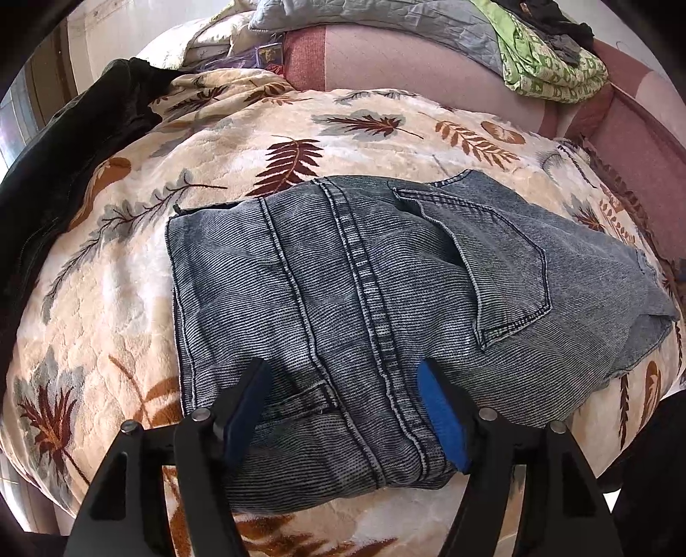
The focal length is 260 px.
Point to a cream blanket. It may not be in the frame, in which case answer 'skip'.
(128, 300)
